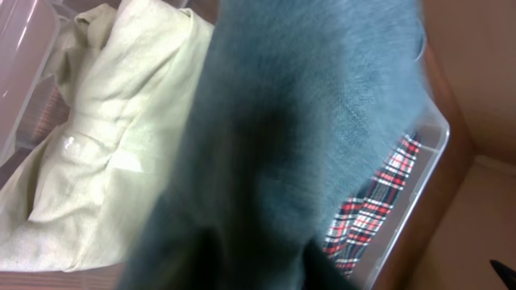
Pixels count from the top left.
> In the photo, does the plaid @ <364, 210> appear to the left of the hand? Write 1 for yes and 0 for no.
0
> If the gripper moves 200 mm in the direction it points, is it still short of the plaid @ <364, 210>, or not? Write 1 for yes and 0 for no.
0
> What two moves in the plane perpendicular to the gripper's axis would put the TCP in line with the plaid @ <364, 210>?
right by 111 mm, then down by 107 mm
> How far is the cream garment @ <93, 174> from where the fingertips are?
129 mm
